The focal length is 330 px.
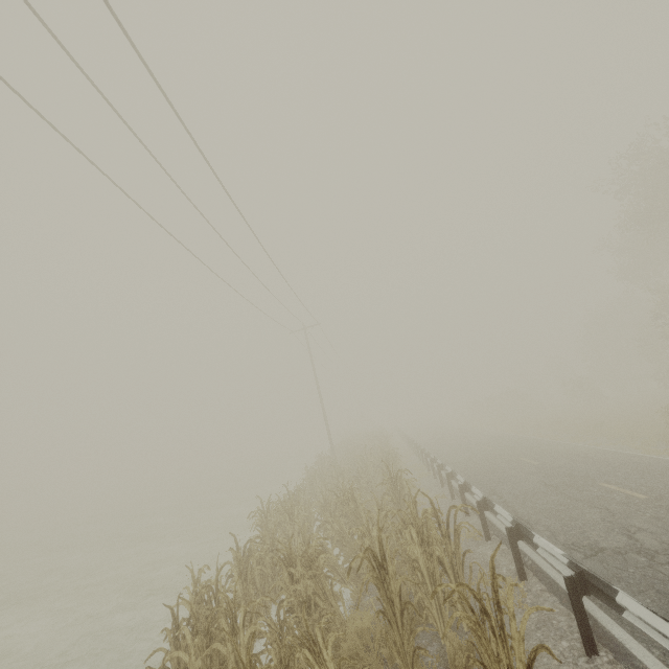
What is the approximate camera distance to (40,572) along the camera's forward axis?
14867 mm

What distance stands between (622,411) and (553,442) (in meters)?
11.5

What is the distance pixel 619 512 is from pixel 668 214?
2385 cm

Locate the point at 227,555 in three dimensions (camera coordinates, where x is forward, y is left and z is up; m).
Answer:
(12.26, 3.93, -8.10)

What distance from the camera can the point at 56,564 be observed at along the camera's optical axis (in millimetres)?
15516

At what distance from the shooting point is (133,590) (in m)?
10.8

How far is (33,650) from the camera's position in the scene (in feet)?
26.9

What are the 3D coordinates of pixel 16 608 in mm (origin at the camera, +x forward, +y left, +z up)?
(11133, 10594, -9132)

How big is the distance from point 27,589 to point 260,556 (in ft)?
41.0

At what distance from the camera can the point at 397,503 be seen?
979cm

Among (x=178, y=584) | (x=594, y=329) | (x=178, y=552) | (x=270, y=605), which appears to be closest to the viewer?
(x=270, y=605)

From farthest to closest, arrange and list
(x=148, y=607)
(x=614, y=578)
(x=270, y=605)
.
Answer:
1. (x=148, y=607)
2. (x=270, y=605)
3. (x=614, y=578)

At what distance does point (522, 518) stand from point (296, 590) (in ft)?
20.5

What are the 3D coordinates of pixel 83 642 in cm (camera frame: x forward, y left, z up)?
(814, 612, -749)

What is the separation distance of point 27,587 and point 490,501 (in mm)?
17522

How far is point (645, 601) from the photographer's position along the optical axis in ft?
15.9

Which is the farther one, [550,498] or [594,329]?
[594,329]

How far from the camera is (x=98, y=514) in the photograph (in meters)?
28.2

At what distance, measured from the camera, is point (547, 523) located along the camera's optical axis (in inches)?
320

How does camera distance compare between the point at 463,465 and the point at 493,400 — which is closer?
the point at 463,465

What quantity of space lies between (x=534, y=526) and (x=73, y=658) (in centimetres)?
1107

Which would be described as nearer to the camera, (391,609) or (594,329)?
(391,609)
